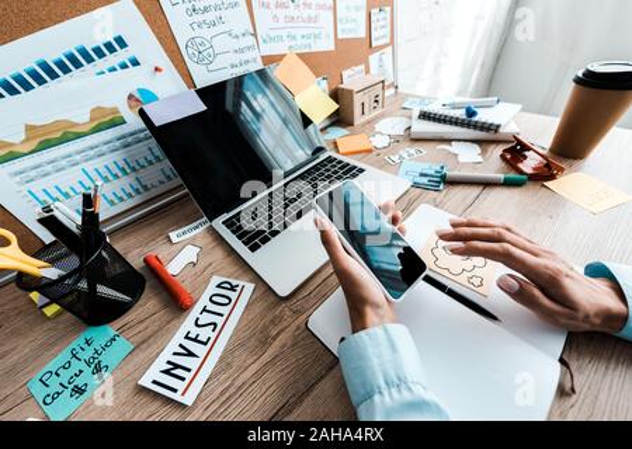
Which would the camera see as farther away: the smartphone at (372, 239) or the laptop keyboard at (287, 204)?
laptop keyboard
